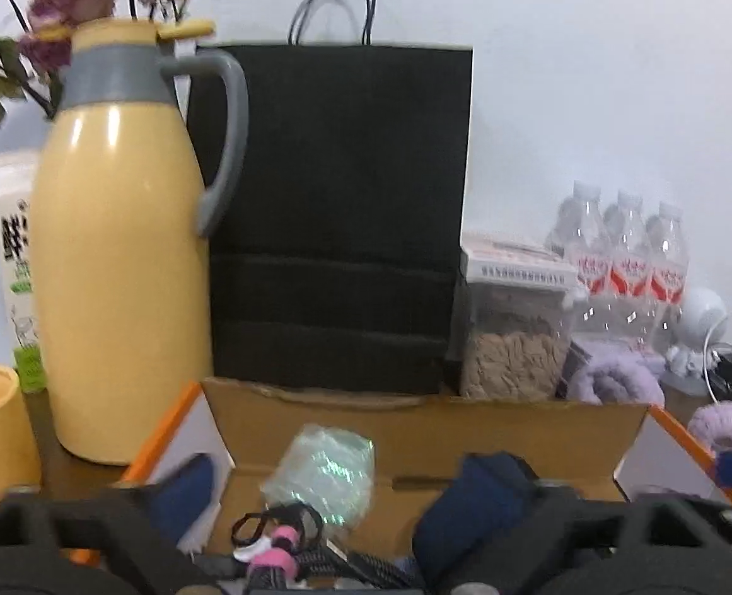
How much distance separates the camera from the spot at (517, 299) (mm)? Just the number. 397
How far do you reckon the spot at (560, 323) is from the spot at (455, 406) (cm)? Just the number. 18
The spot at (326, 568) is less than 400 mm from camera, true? yes
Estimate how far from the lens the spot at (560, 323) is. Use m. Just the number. 0.42
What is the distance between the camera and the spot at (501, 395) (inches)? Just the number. 17
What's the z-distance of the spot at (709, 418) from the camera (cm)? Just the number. 33
